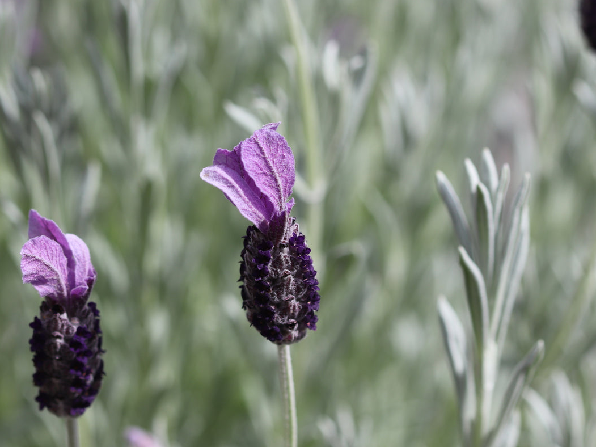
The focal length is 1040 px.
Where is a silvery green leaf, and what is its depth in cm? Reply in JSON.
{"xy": [512, 262], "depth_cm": 25.9}
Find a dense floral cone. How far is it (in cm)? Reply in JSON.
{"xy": [269, 236], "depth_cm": 20.8}
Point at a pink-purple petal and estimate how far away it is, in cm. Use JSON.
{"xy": [269, 165], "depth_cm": 19.9}
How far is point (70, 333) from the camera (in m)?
0.22
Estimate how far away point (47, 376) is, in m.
0.22
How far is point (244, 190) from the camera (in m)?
0.20
